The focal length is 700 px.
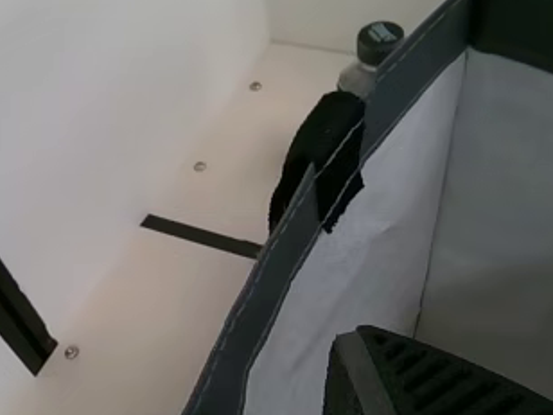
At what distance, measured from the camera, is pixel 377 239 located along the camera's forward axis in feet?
0.94

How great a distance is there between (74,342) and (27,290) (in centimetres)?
8.4

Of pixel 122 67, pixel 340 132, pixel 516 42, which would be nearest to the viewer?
pixel 340 132

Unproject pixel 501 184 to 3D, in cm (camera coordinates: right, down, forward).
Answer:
(9.4, -0.9, 31.6)

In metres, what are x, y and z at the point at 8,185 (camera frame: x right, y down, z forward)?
(-0.208, -0.018, 0.525)

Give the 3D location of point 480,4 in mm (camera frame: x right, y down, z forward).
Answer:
(72, -72, 273)

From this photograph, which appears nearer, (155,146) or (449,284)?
(449,284)

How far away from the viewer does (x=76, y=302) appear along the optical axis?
0.64 m

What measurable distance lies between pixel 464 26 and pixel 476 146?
5.5cm

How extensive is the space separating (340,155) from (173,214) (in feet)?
1.67

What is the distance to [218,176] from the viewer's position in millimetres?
748

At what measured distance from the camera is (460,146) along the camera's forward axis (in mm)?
314

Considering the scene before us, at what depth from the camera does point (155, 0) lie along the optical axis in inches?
25.37

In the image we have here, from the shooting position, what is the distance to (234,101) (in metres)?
0.82

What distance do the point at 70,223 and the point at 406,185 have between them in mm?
392

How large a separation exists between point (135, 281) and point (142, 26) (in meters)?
0.24

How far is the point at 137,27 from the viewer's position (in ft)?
2.07

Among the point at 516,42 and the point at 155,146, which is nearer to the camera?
the point at 516,42

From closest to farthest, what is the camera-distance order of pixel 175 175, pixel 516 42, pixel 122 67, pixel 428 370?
pixel 428 370
pixel 516 42
pixel 122 67
pixel 175 175

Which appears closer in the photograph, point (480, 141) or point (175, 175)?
point (480, 141)

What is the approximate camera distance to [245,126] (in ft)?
2.60

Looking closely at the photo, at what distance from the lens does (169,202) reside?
73.3 cm
